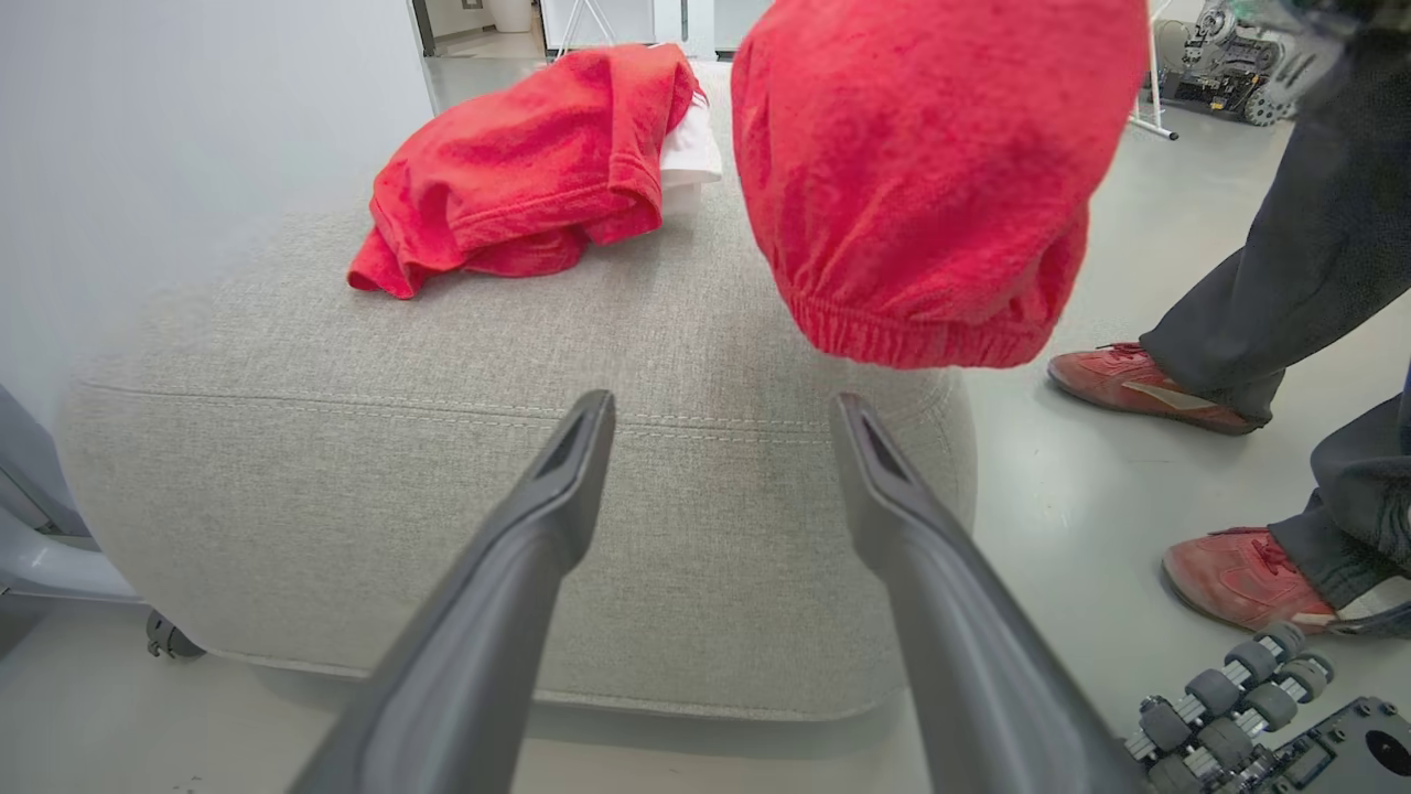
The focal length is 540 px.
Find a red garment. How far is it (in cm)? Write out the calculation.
Pixel: (521, 178)
Edges: (355, 258), (688, 106)
Apparent size = sqrt((688 - 355)**2 + (258 - 106)**2) = 366 px
True size ~ 20.1 cm
Distance from the camera = focal length * true size / apparent size = 540 * 20.1 / 366 = 29.7 cm
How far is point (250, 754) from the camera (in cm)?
40.6
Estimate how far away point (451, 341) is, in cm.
27.1
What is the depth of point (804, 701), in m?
0.32
